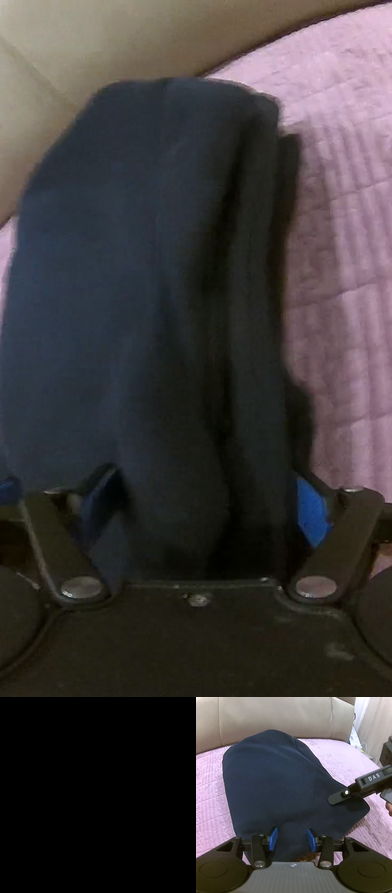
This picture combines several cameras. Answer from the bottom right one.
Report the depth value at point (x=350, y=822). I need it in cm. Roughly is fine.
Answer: Somewhere near 17 cm.
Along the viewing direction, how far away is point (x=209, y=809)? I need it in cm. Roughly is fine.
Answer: Depth: 18 cm.
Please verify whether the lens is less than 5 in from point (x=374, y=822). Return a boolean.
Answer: false
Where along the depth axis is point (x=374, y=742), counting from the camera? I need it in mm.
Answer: Close to 897 mm.
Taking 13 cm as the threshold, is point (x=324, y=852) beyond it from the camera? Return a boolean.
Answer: false
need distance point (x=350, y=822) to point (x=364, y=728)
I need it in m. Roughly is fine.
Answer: I get 1.37 m.
